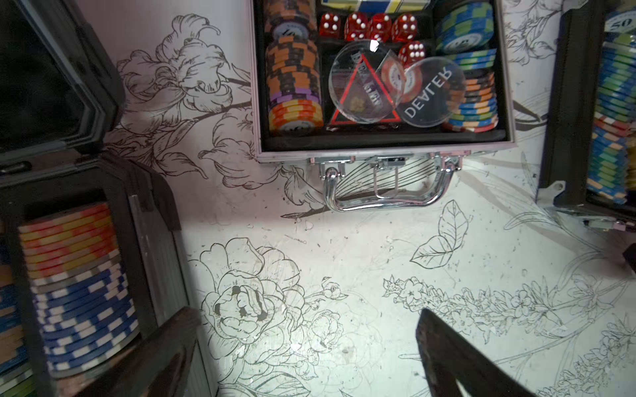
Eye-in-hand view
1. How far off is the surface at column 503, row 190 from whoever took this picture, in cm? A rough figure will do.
21
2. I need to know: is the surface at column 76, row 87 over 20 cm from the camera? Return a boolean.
False
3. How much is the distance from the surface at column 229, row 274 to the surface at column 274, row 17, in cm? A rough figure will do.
18
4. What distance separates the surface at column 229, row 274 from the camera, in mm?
178
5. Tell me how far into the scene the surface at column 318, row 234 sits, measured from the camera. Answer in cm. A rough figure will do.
19
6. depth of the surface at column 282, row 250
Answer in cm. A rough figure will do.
18
